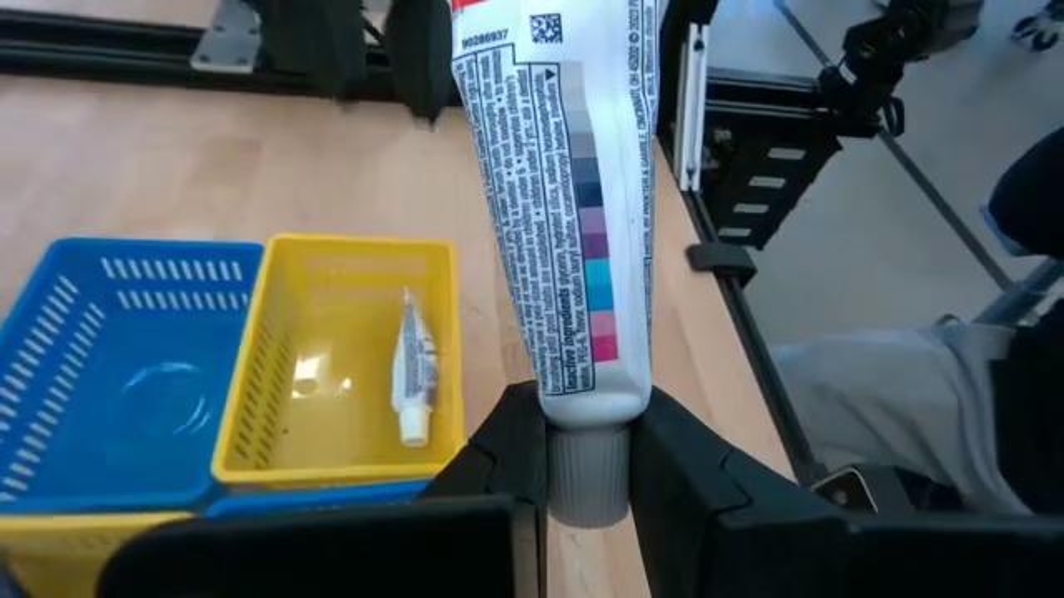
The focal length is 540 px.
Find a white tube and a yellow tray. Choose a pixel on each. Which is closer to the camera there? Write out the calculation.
White tube: at (557, 200), depth ≈ 7.7 cm
Yellow tray: at (275, 349), depth ≈ 31.2 cm
Compare the depths: 7.7 < 31.2
Closer to the camera: white tube
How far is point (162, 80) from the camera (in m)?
0.473
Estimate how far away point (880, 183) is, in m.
1.943
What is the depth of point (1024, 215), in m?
0.558
